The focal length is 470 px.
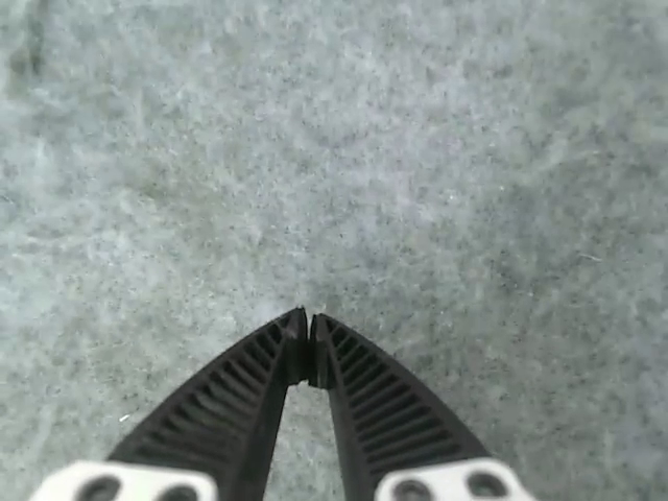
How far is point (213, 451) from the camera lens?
0.082 meters

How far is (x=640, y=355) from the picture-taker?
131 mm

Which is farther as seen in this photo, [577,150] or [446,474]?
[577,150]

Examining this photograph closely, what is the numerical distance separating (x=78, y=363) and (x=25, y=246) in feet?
0.132

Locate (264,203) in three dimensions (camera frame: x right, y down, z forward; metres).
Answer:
(-0.025, -0.015, 0.144)

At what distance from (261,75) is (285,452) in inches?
4.49

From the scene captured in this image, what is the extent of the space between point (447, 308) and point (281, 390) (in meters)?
0.053

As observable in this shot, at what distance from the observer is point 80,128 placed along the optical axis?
0.150 m

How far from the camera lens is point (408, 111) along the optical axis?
146 mm

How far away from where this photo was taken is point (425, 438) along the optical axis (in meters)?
0.086

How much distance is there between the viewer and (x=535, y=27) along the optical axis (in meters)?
0.145

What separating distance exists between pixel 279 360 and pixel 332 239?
0.146 feet

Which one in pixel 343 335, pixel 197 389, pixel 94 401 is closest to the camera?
pixel 197 389

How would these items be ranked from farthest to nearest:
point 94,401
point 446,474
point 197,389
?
point 94,401 > point 197,389 > point 446,474

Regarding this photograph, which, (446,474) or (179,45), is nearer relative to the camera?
(446,474)

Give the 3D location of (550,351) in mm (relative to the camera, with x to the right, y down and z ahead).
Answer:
(58, 28, 132)

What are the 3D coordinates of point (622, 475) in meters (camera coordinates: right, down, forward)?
(0.075, 0.060, 0.127)

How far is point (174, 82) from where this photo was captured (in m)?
0.150

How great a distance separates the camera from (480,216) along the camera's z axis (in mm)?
139

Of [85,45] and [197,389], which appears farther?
[85,45]

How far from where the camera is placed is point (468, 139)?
0.143 m

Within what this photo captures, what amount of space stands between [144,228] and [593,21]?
0.151 meters

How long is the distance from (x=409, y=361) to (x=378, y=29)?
0.337ft
